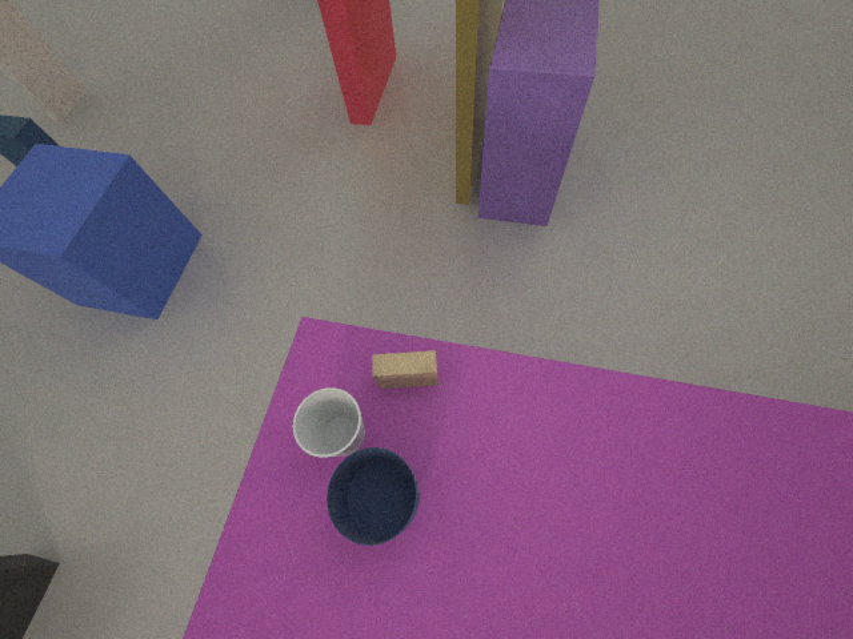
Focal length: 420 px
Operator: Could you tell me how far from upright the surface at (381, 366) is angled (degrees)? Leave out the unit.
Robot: 90
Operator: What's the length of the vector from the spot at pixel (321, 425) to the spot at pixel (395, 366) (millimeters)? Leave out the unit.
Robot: 137
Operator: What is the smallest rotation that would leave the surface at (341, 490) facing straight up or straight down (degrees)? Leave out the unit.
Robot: 87
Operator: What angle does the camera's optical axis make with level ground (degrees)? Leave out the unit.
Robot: 65
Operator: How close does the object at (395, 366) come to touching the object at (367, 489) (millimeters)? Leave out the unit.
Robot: 99
